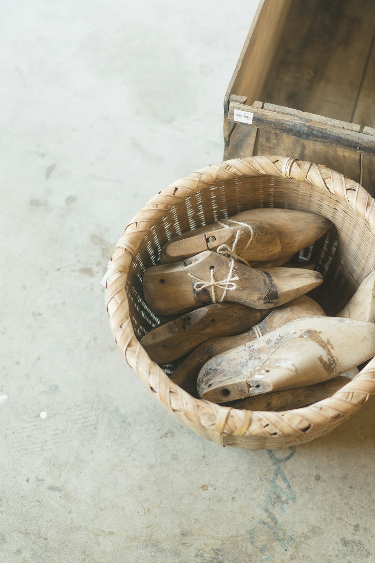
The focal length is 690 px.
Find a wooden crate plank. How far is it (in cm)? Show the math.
Location: (312, 146)
Edge pixels: (261, 130), (359, 160)
Size in the image = sqrt((359 - 261)^2 + (160 - 130)^2) = 102 px
Physical size ≈ 15.0 cm
Depth = focal length * physical size / size in the image = 690 * 15.0 / 102 = 101.5 cm
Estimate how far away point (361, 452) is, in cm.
103.6
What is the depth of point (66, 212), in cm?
128.1
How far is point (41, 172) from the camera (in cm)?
133.5
